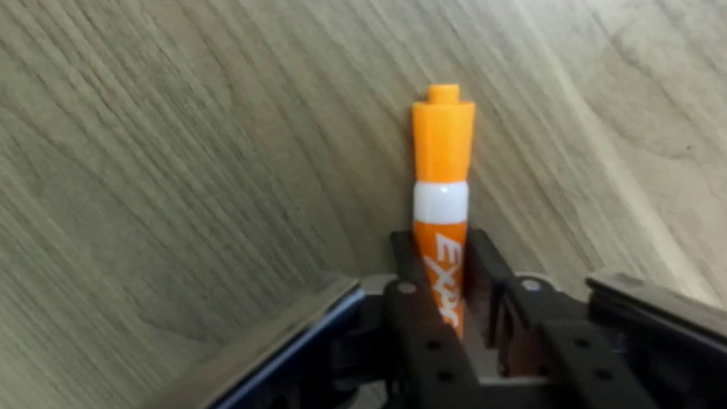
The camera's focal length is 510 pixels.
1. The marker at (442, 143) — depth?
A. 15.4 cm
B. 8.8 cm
A
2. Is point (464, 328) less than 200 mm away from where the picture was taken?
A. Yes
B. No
A
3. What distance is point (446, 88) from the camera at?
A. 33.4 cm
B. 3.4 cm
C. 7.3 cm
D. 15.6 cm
D
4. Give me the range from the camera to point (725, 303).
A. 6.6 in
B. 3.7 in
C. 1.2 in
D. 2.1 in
A
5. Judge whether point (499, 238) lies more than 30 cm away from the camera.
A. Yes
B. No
B
